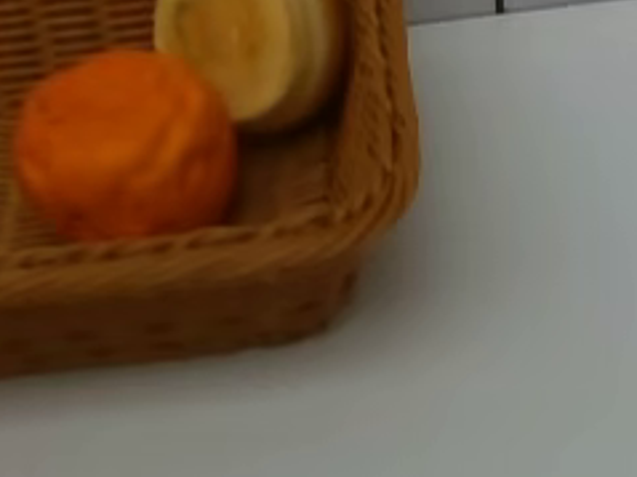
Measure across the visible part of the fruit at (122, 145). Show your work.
Physical size ~ 7.3 cm
Endpoints: (14, 145), (235, 145)
Size in pixels = 235 - 14 = 221 px
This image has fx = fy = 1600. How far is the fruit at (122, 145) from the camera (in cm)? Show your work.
Depth = focal length * physical size / size in pixels = 1600 * 7.3 / 221 = 52.9 cm
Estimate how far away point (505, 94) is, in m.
0.645
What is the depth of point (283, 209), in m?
0.586
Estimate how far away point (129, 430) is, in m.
0.527
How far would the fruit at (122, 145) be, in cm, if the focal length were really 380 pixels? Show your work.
Depth = focal length * physical size / size in pixels = 380 * 7.3 / 221 = 12.6 cm
